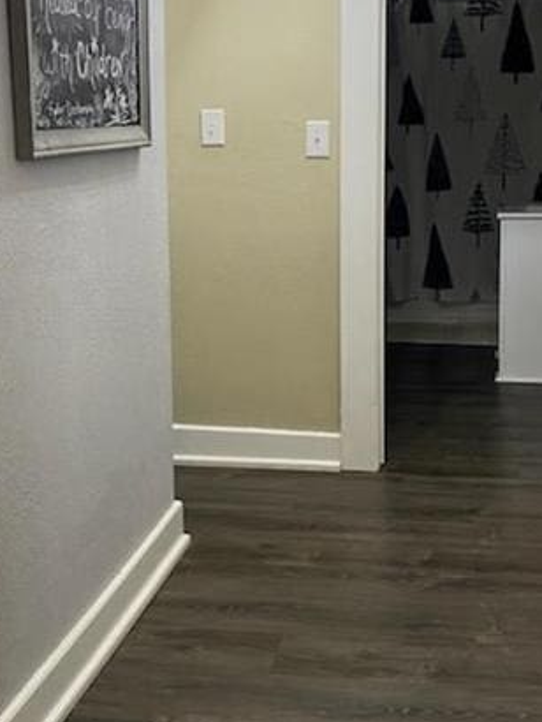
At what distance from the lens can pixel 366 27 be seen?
3.45 metres

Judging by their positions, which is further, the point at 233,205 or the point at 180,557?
the point at 233,205

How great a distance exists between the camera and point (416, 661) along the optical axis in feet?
8.26

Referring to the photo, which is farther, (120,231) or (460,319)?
(460,319)

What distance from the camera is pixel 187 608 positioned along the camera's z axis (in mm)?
2782

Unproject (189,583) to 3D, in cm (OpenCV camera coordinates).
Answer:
(-22, 59, 293)

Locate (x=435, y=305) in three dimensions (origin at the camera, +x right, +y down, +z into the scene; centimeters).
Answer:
(94, -32, 628)

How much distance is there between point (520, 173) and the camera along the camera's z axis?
608 cm

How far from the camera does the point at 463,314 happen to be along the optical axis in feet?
20.4

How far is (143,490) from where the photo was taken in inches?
112

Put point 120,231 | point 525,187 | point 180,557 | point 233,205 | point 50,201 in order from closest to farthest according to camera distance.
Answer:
point 50,201 → point 120,231 → point 180,557 → point 233,205 → point 525,187

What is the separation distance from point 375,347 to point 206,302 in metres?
0.61

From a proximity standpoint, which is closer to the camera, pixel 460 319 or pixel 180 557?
pixel 180 557

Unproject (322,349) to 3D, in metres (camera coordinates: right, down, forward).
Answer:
(0.18, -0.04, 3.78)

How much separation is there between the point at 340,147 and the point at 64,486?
1716 mm

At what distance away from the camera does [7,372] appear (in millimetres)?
2029

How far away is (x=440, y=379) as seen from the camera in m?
5.14

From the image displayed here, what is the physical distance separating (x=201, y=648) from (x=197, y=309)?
153 cm

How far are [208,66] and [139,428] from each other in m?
1.44

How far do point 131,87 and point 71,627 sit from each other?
1236 mm

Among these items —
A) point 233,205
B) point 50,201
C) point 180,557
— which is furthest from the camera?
point 233,205

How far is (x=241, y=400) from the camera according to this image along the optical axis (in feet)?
12.7

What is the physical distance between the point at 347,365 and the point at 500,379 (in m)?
1.51
